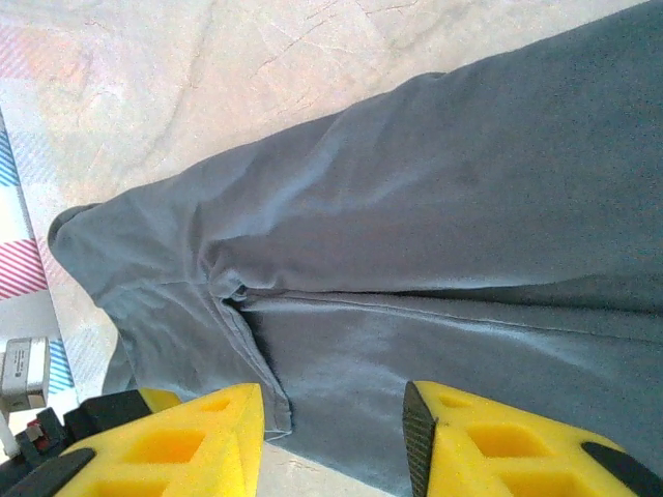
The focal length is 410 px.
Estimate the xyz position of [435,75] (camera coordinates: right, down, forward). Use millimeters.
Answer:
(48, -77, 178)

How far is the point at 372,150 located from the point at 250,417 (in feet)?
0.479

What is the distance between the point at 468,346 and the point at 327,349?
0.299ft

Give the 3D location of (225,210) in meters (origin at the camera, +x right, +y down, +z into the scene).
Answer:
(-0.067, -0.026, 0.267)

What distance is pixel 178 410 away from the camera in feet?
0.251

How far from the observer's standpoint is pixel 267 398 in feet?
0.969

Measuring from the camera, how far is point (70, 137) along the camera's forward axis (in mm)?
455

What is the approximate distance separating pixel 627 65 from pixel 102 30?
0.403 m

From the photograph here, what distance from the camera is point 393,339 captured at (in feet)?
0.742

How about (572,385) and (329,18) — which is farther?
(329,18)

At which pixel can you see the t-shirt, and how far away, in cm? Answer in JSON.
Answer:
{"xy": [445, 228], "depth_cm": 18.7}

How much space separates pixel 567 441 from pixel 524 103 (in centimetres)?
14.0

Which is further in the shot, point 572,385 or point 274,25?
point 274,25

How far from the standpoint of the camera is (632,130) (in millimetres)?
146

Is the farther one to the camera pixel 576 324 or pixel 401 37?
pixel 401 37

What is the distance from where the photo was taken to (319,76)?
227 millimetres

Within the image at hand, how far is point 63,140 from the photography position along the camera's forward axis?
469 mm

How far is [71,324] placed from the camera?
58.9 centimetres
